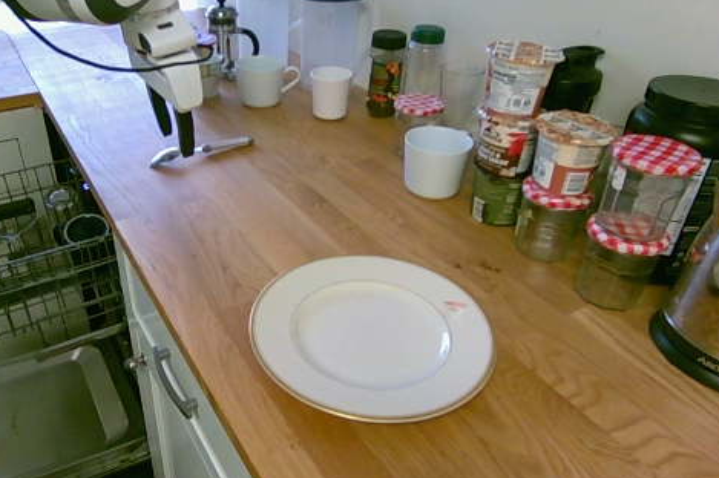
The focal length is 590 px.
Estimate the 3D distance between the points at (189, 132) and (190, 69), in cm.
11.7
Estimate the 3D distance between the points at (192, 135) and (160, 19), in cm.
17.4
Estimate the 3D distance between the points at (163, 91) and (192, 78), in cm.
6.8
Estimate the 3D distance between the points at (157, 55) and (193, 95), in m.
0.071
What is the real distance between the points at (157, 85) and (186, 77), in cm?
8.7
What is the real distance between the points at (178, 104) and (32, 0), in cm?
21.2
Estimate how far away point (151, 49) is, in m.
0.758
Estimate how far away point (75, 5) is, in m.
0.681
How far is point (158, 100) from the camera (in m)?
0.926
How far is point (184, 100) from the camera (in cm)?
79.2
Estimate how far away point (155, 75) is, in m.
0.838
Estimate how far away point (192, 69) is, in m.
0.781
